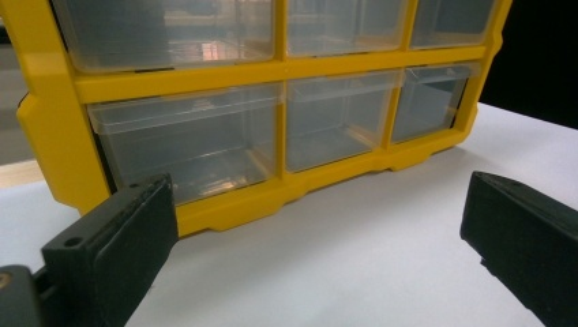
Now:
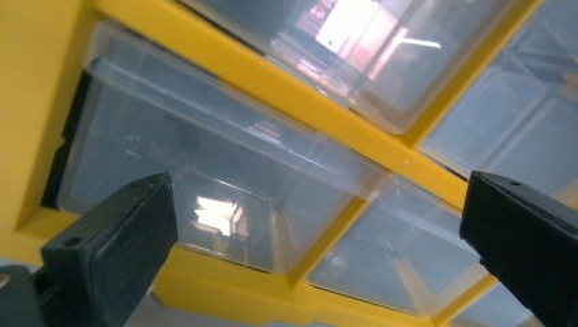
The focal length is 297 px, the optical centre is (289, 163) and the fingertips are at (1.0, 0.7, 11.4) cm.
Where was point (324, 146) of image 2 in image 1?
[239, 92]
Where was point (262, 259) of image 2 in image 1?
[256, 176]
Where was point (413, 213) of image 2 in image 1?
[312, 93]
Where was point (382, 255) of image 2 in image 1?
[335, 132]
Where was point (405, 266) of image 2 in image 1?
[354, 129]
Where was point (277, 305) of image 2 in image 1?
[279, 193]
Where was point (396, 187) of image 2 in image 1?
[292, 87]
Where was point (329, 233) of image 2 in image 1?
[279, 137]
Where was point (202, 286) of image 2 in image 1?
[231, 208]
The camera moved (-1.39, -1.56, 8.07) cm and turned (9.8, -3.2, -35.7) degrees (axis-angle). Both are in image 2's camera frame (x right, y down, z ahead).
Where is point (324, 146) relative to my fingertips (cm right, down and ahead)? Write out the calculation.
Match in image 1: (239, 92)
Lens distortion: small
Corrected for the turn = (239, 92) rotated by (-9.8, 3.2, 35.7) degrees = (290, 131)
Parallax in x = 290 - 324 = -34 px
Pixels from centre = 290 - 289 = 1 px
Depth = (focal length * move right - pixels from centre * move ahead) / parallax = (297 * (-1.39) - 1 * 8.07) / (-34) = (-412.83 - 8.07) / (-34) = -420.9 / (-34) = 12.4 cm
Right of the camera = (x - centre x) * depth / focal length = (324 - 289) * 12.4 / 297 = 1.5 cm
Down from the camera = (y - centre y) * depth / focal length = (146 - 163) * 12.4 / 297 = -0.7 cm
Offset = (right, down, depth) - fingertips = (1.5, -0.7, 12.4) - (1.0, 0.7, 11.4) = (0.5, -1.4, 1.0) cm
Between the fingers? maybe
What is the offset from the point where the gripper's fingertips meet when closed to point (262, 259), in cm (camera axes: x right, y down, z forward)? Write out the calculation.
Match in image 1: (256, 176)
Lens distortion: small
Corrected for the turn = (256, 176) rotated by (-9.8, 3.2, 35.7) degrees = (254, 207)
Parallax in y = 207 - 259 = -52 px
Pixels from centre = 207 - 163 = 44 px
Depth = (focal length * move down - pixels from centre * move ahead) / parallax = (297 * (-1.56) - 44 * 8.07) / (-52) = (-463.32 - 355.08) / (-52) = -818.4 / (-52) = 15.7 cm
Right of the camera = (x - centre x) * depth / focal length = (262 - 289) * 15.7 / 297 = -1.4 cm
Down from the camera = (y - centre y) * depth / focal length = (259 - 163) * 15.7 / 297 = 5.1 cm
Offset = (right, down, depth) - fingertips = (-1.4, 5.1, 15.7) - (1.0, 0.7, 11.4) = (-2.4, 4.4, 4.3) cm
Between the fingers? no
